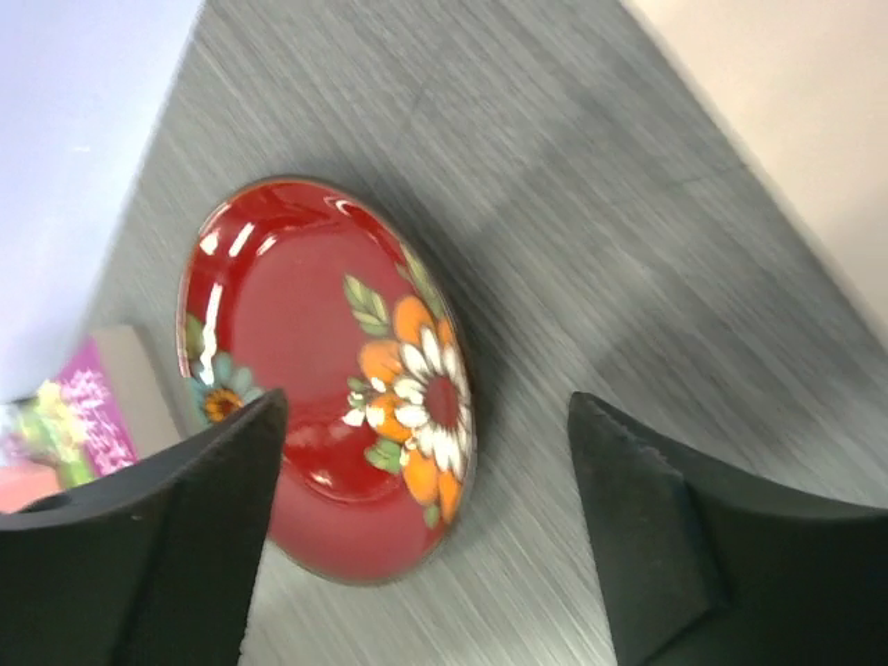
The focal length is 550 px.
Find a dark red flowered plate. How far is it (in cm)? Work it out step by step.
Position in the image: (319, 375)
Endpoints: (229, 198), (434, 547)
Span in pixels = √((434 − 229)² + (547 − 198)²) = 405 px
Physical span ≈ 15.0 cm
Depth = focal length × physical span ÷ span in pixels = 550 × 15.0 ÷ 405 = 20.4 cm
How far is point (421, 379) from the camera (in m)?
0.19
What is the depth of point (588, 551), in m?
0.17
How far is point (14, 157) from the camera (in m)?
0.26
